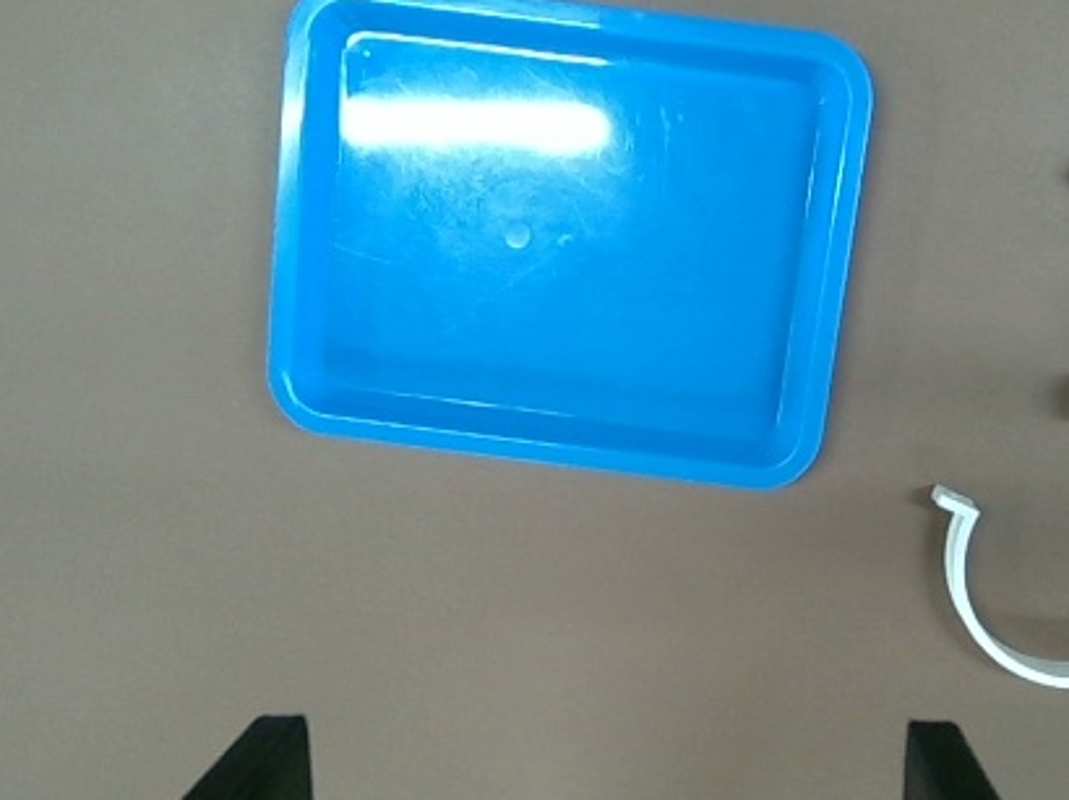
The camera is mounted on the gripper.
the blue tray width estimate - 331 millimeters.
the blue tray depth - 606 millimeters.
